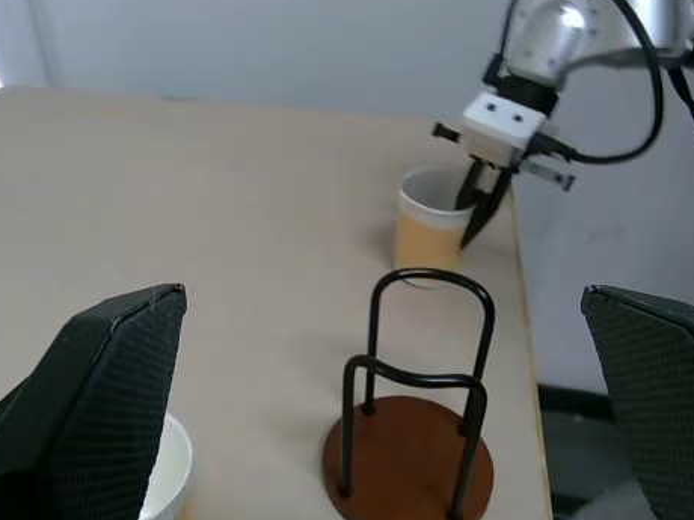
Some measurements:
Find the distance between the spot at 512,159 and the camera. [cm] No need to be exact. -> About 45 cm.
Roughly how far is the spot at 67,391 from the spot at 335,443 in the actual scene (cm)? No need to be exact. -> About 33 cm.
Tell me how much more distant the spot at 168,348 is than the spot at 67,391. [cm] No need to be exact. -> About 3 cm.
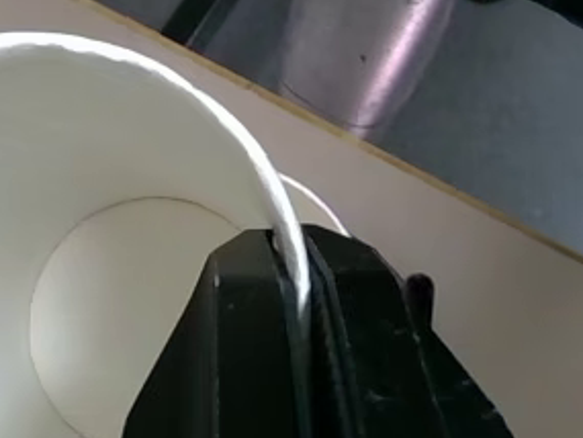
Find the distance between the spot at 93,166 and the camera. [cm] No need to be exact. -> About 13 cm.
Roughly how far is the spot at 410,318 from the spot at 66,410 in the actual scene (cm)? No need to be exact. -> About 10 cm.
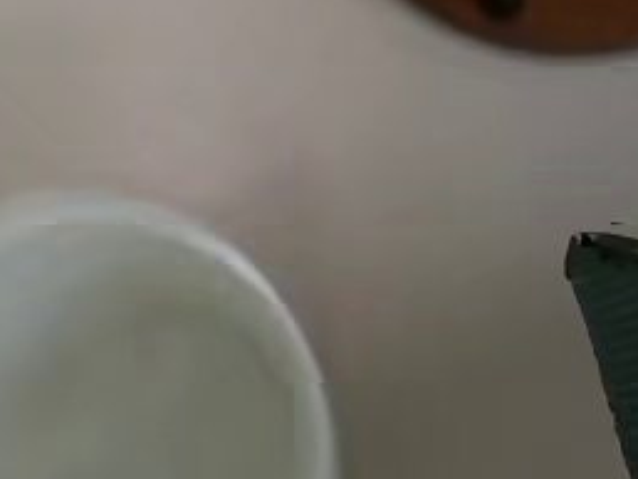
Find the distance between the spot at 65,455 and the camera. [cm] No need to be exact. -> About 19 cm.
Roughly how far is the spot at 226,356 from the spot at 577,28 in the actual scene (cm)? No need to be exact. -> About 10 cm.
